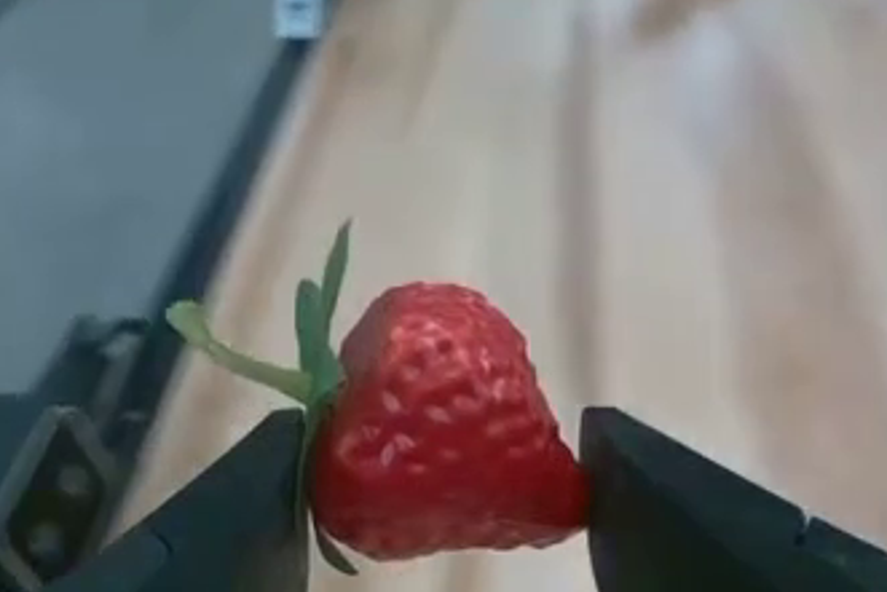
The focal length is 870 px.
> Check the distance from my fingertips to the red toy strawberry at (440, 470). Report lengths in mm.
12
